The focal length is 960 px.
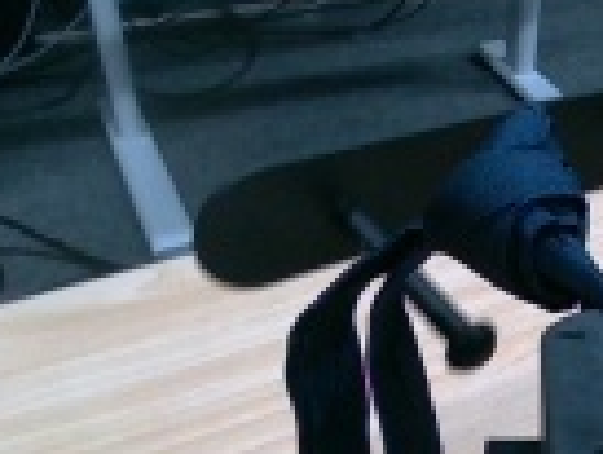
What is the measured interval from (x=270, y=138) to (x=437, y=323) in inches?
63.46

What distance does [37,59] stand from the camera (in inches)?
78.66

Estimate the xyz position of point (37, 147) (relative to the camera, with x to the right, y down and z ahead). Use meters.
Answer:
(-0.423, -0.125, 1.763)

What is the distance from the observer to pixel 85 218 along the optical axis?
5.237 ft

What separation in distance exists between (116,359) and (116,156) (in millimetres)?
1312

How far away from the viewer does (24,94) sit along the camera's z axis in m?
1.906

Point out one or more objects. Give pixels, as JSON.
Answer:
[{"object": "dark blue strap", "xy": [534, 227]}]

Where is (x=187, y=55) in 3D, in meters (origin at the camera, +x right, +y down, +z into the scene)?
(-0.205, -0.326, 2.000)

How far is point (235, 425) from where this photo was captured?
382 mm

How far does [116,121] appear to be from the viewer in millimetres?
1688

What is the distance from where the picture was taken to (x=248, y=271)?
0.544 ft

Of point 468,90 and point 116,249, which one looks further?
point 468,90

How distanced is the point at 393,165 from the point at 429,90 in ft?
5.671

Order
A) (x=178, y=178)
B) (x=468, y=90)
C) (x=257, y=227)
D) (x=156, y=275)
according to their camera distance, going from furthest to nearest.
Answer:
(x=468, y=90) → (x=178, y=178) → (x=156, y=275) → (x=257, y=227)

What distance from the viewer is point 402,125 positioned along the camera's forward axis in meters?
1.758

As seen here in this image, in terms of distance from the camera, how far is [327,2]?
2.163m

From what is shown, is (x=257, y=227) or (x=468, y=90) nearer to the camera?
(x=257, y=227)

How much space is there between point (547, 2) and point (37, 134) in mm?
1126
